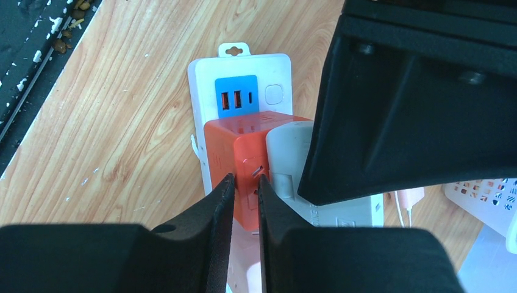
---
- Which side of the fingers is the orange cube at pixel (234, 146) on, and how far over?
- left: 0.005 metres
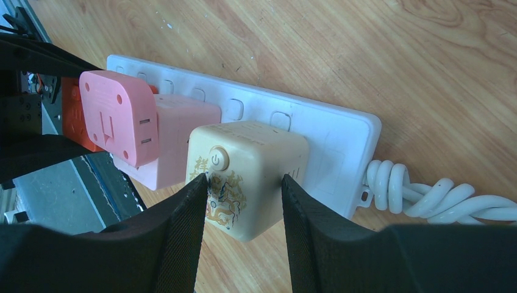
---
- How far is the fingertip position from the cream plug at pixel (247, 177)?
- ~0.019 metres
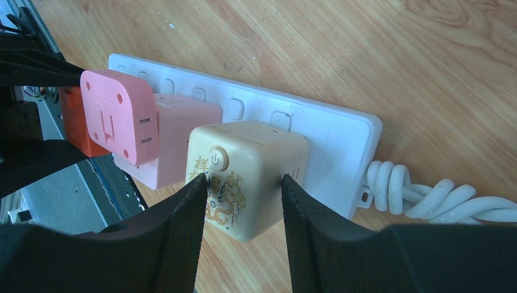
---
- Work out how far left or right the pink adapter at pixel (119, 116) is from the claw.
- left: 0.077 metres
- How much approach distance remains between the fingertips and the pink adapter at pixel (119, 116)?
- ~0.033 metres
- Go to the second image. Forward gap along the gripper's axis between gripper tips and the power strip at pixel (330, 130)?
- ~0.031 metres
